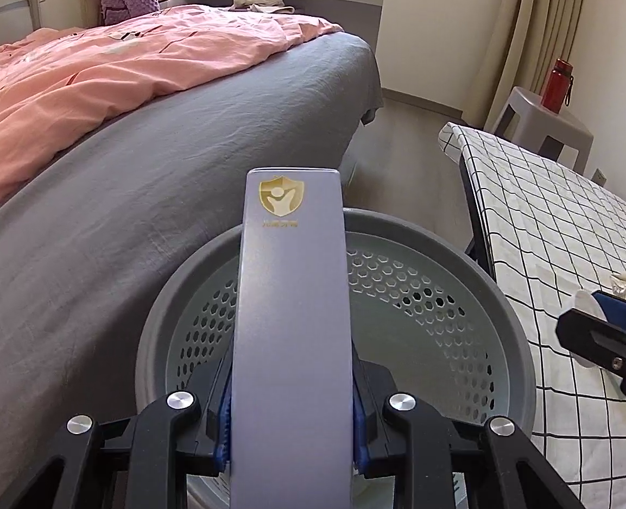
Am I right that the flat purple box at <291, 326> is closer to the camera than the spot at <440, 314>, or not?
Answer: yep
How far is the spot at <368, 451> from me, looking through this camera? Tell me briefly.
Answer: Approximately 0.065 m.
Is the spot at <159, 183> more remote from the camera than the spot at <364, 421>?
Answer: yep
Taking depth into account, what's the distance between the spot at <368, 451> and the flat purple box at <291, 326>? Tell me briefly.
Answer: Best guess: 0.038 m.
Is it the case that the spot at <373, 218> is closer to the camera than the spot at <195, 70>?
Answer: yep
how far is it the spot at <195, 70> to the spot at <364, 421>
Tell me briefly.
Answer: 0.485 m
For the log: distance between the spot at <159, 183> and the spot at <440, 314>? Tell me briefly.
Answer: 0.276 m
